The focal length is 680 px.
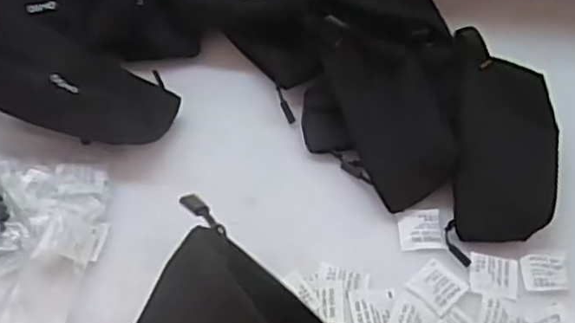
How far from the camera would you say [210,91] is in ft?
2.267

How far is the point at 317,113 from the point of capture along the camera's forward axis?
0.658 metres

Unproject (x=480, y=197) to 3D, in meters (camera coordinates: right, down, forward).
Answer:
(0.176, 0.033, 0.617)

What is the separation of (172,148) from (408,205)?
0.760 ft

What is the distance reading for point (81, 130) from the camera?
0.632 metres

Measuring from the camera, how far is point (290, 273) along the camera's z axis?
0.572m

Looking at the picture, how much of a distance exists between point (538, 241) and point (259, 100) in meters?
0.296

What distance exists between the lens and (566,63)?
0.790 metres

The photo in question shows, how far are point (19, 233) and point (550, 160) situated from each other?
1.560 feet

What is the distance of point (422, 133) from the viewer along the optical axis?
63.6 cm

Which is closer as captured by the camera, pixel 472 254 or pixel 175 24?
pixel 472 254

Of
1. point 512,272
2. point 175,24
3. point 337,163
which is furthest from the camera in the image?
point 175,24

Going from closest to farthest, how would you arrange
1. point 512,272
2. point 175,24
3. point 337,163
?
point 512,272, point 337,163, point 175,24

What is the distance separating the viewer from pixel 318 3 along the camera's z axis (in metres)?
0.649

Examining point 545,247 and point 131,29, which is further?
point 131,29

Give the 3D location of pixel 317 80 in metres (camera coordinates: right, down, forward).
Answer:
(0.031, -0.081, 0.687)

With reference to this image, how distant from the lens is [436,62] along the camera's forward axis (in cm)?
66.7

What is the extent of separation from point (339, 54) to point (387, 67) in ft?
0.159

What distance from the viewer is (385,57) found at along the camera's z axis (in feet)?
2.205

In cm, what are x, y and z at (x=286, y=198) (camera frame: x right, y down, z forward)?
(-0.1, 3.5, 64.0)

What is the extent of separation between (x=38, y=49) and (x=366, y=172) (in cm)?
32.4

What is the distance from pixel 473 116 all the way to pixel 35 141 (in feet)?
1.367

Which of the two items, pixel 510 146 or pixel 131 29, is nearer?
pixel 510 146
